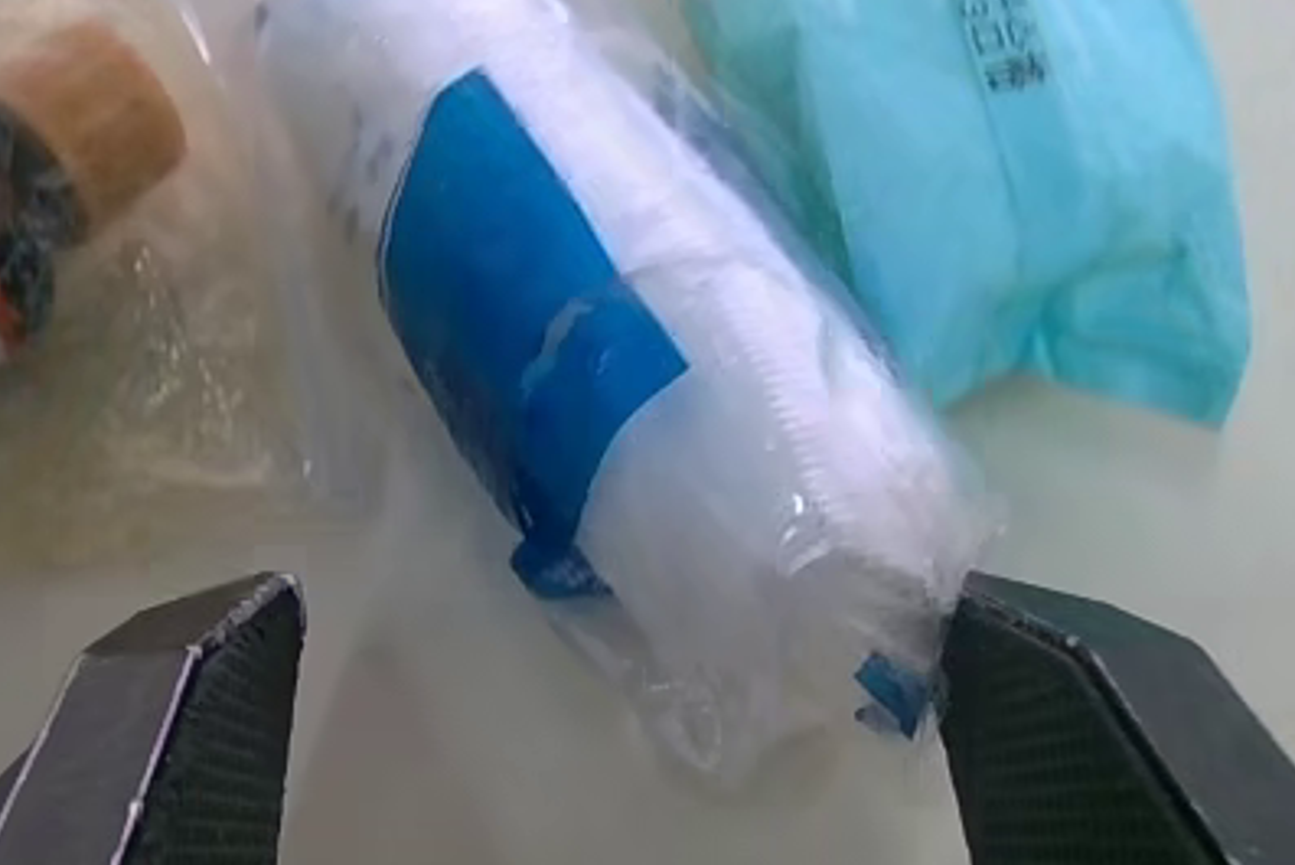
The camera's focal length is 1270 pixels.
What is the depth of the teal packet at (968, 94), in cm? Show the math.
True size ~ 5.1 cm
Endpoints: (729, 94), (1221, 94)
Size in the image = 1221 - 729 = 492 px
Depth = focal length * true size / size in the image = 1270 * 5.1 / 492 = 13.2 cm
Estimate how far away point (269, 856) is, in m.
0.093
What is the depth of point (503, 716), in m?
0.115
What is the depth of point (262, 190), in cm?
14.4
